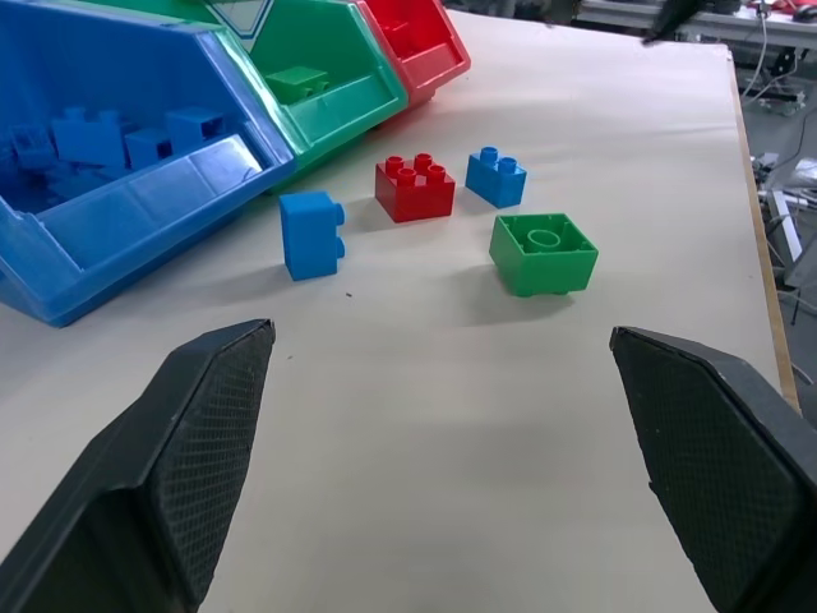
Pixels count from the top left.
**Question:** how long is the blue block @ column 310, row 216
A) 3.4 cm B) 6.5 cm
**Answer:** A

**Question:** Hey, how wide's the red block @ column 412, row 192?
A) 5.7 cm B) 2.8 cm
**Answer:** B

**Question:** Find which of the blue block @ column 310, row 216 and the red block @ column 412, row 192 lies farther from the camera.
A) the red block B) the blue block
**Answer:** A

